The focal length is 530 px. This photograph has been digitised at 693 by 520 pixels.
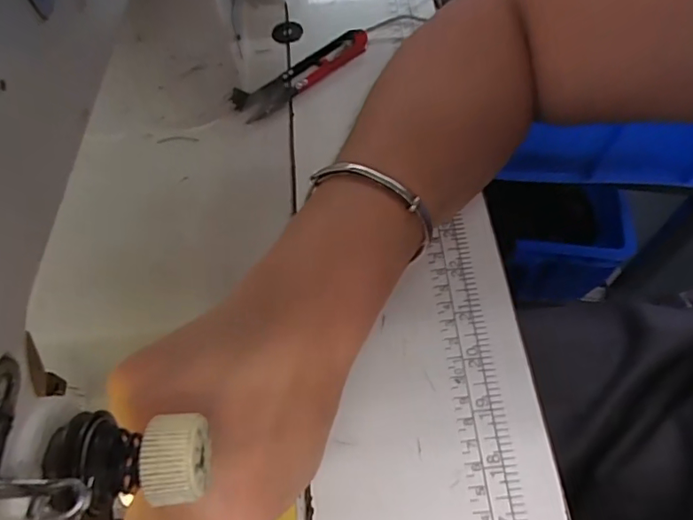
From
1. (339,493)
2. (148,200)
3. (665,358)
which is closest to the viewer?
(339,493)

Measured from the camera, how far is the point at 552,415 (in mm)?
410

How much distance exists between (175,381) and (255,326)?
0.035m

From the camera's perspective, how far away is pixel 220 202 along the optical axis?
0.321 meters

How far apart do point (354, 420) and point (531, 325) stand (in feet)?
0.867

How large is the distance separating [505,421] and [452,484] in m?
0.039

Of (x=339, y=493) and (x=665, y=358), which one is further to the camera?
(x=665, y=358)

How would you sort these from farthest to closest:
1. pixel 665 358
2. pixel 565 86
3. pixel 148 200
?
pixel 665 358, pixel 148 200, pixel 565 86

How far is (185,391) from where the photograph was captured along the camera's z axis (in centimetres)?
17.9

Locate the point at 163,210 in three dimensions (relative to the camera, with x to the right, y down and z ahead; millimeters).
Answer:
(-108, -29, 312)

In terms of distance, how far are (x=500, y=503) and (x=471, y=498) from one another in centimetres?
1.3

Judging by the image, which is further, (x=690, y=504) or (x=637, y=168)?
(x=637, y=168)

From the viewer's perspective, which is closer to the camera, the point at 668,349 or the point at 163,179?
the point at 163,179

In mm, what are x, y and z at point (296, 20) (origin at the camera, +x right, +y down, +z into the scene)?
(-37, -179, 396)

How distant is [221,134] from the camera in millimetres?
340

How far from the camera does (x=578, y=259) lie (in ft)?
2.511

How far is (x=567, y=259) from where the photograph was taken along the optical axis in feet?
2.514

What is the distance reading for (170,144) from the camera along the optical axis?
13.39 inches

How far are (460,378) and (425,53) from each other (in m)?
0.178

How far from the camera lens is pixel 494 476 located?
0.238 metres

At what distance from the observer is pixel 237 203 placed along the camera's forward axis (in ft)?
1.050

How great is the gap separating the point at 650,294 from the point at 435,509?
0.753 metres

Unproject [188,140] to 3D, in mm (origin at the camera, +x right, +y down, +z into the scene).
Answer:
(-102, -77, 340)
